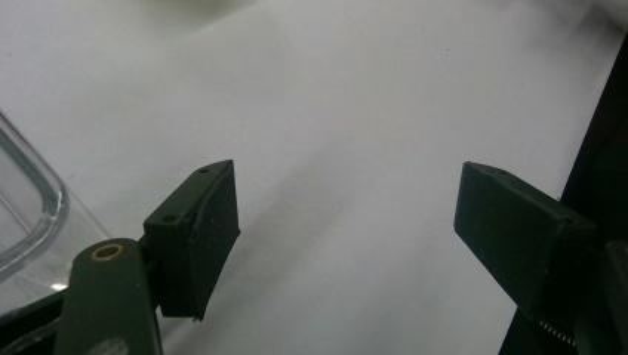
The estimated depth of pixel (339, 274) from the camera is 142 mm.
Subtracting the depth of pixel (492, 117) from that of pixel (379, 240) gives -56 mm.
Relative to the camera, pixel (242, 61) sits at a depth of 173 mm.
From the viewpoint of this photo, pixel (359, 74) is 192 mm away.
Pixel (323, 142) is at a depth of 166 mm.
